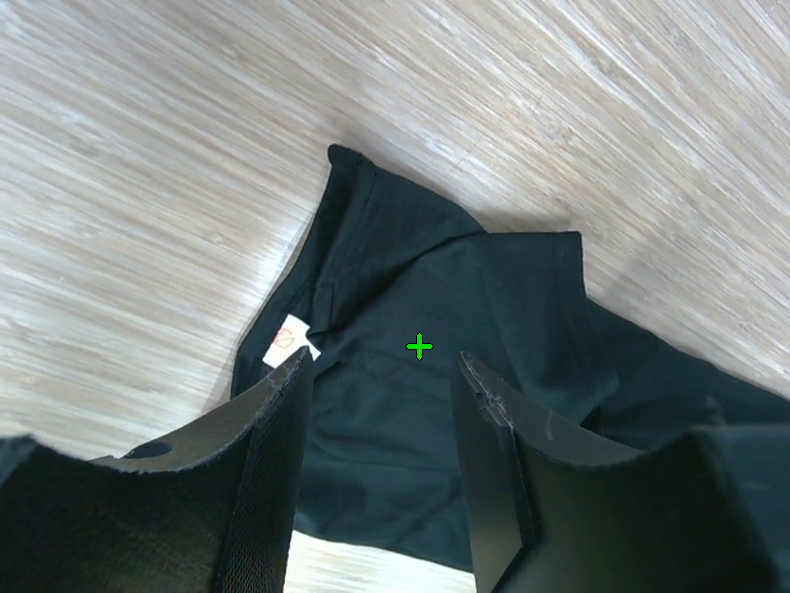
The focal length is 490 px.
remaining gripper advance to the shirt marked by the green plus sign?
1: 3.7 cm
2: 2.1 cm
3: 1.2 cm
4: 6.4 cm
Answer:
4
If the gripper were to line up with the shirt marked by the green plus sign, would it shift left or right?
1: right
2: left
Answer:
1
